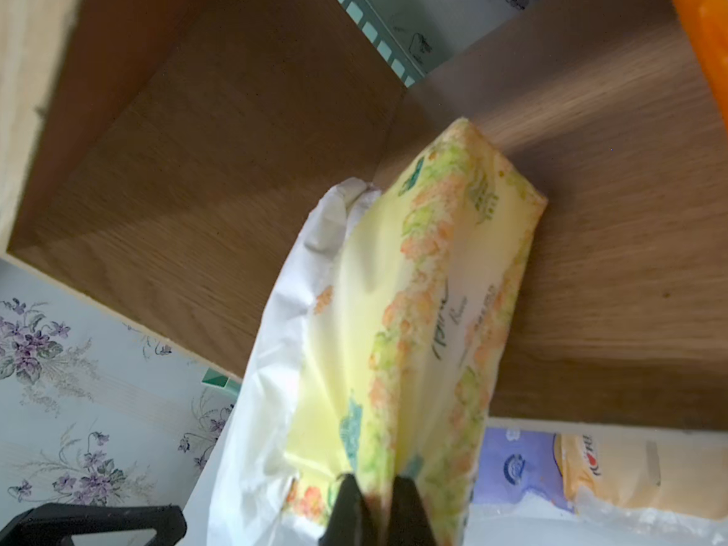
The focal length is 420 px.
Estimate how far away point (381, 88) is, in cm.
32.1
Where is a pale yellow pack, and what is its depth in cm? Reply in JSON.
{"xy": [408, 328], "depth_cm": 9.3}
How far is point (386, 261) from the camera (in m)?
0.107
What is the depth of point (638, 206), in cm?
13.7
